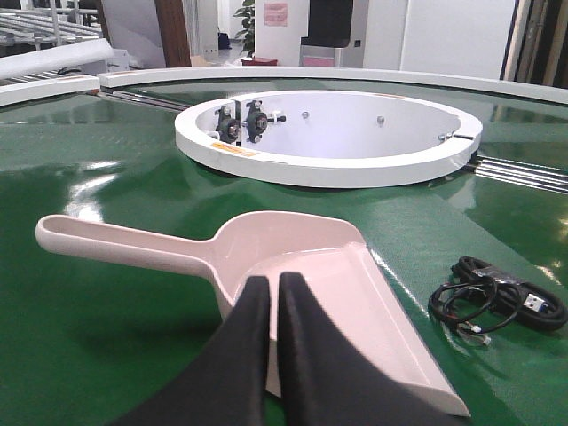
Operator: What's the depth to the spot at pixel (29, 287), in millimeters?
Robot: Roughly 401 millimeters.
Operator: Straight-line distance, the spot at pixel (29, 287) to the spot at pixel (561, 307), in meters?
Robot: Roughly 0.459 meters.
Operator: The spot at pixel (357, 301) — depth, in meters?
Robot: Roughly 0.390 meters.
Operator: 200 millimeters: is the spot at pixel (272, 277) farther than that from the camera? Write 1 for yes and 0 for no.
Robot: 1
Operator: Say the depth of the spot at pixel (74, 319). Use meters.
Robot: Roughly 0.362 meters.
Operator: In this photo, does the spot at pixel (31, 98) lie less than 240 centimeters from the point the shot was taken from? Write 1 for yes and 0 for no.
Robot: 1
